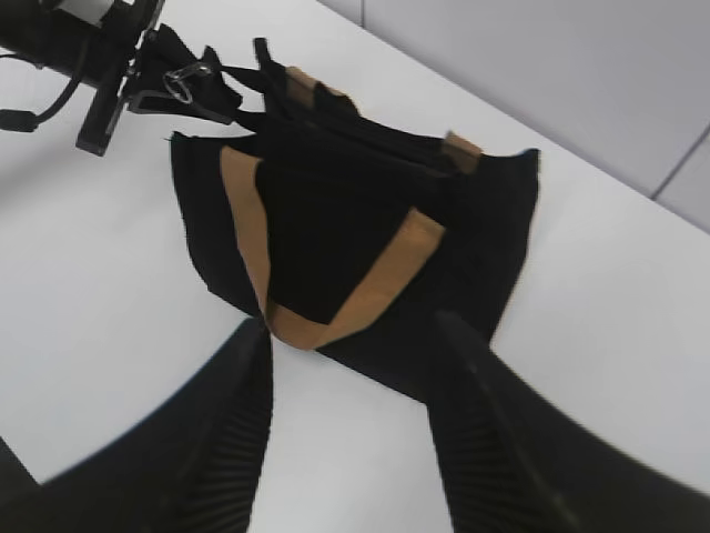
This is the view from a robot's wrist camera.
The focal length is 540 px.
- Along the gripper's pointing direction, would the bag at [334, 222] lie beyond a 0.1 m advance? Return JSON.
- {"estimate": true}
